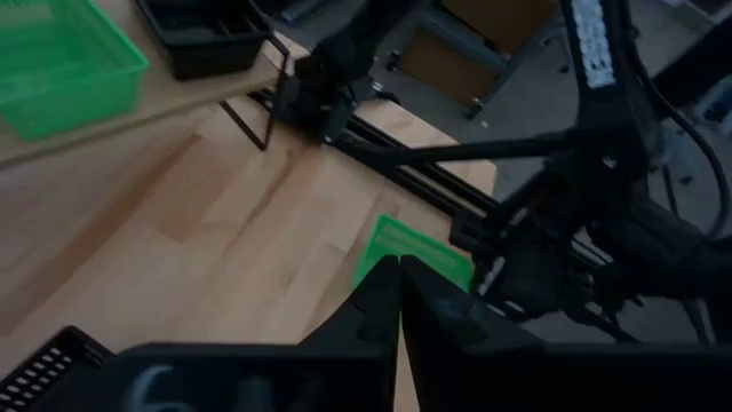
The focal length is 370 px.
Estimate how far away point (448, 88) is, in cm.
230.6
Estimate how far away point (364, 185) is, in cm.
60.0
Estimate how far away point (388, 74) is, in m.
2.239
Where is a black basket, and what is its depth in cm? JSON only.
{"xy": [209, 26], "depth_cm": 45.0}
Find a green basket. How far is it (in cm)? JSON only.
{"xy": [72, 62], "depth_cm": 37.1}
